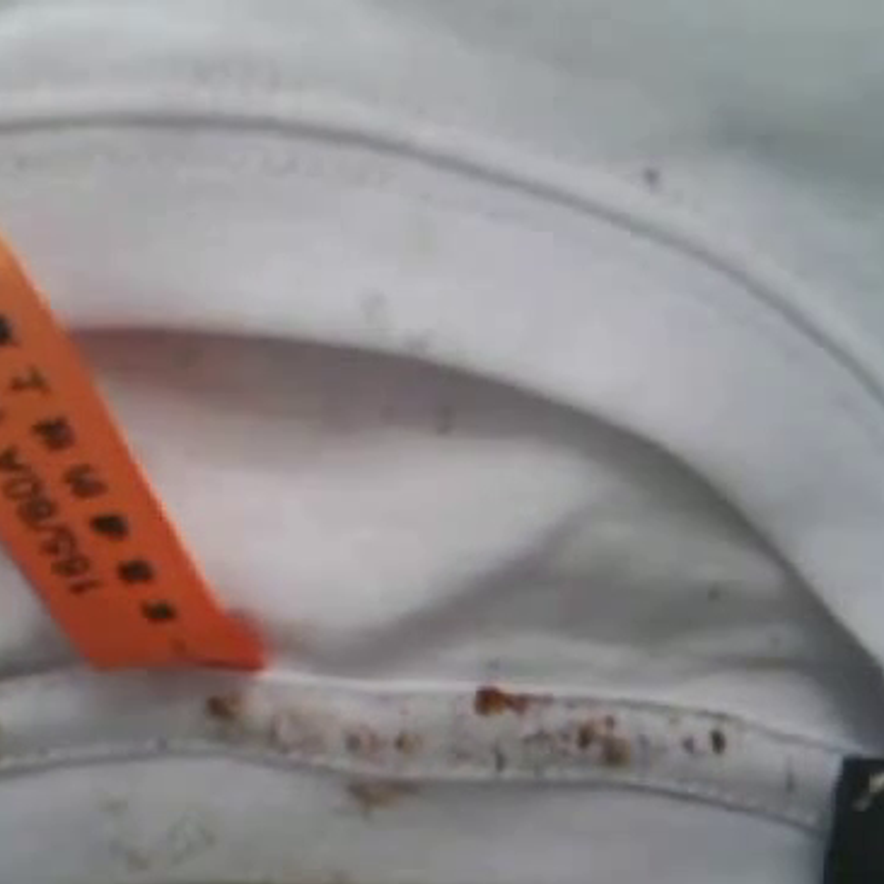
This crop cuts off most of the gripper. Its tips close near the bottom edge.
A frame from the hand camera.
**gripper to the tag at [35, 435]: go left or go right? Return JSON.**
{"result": "left"}

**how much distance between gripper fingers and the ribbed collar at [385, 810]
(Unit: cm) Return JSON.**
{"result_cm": 0.4}

